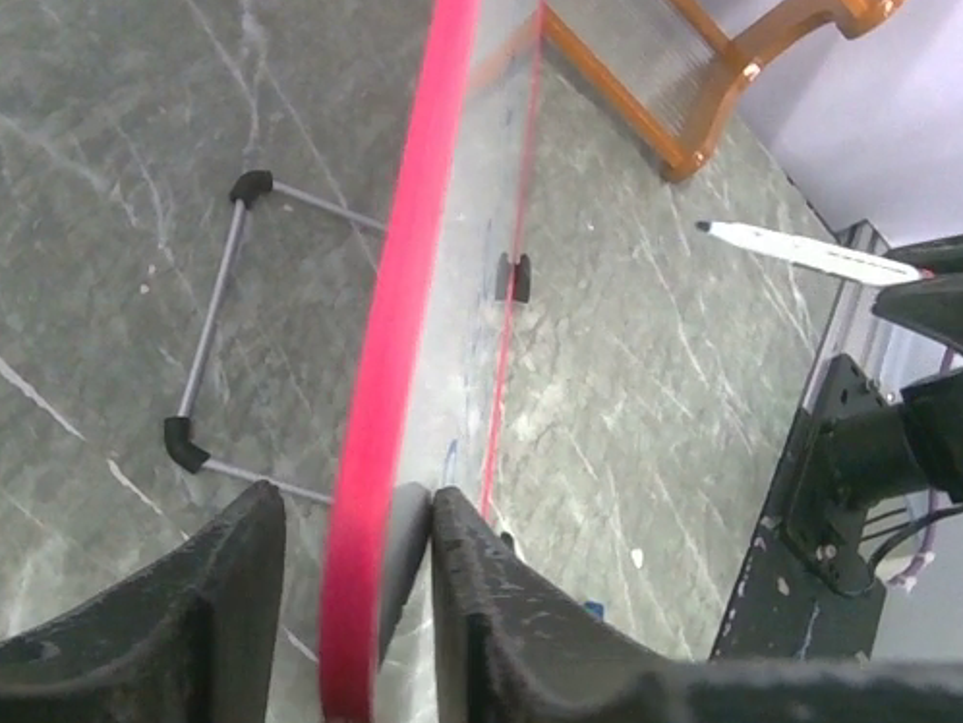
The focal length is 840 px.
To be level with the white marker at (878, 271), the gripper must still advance 0.132 meters.
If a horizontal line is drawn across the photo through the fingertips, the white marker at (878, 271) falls above it.
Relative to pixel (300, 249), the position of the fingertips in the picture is lower.
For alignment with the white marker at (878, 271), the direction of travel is right.
